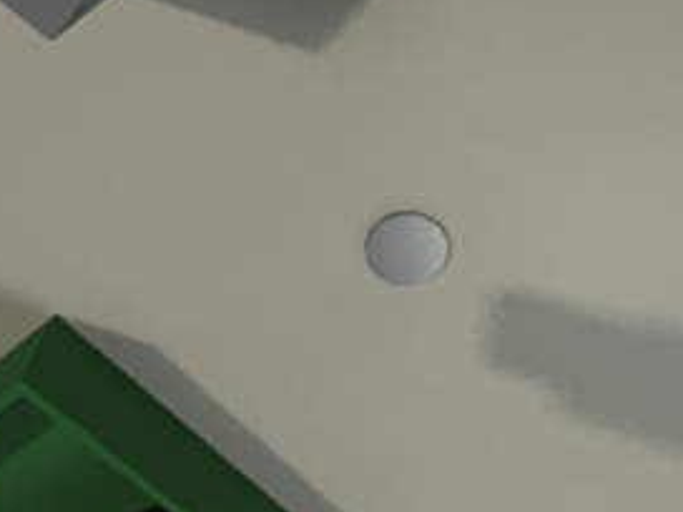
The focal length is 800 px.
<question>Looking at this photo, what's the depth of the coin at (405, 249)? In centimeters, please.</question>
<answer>Approximately 20.3 cm</answer>
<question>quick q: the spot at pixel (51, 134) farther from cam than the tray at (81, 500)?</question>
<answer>No</answer>
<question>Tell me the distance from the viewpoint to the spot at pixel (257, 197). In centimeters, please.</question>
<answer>Approximately 19.7 cm</answer>
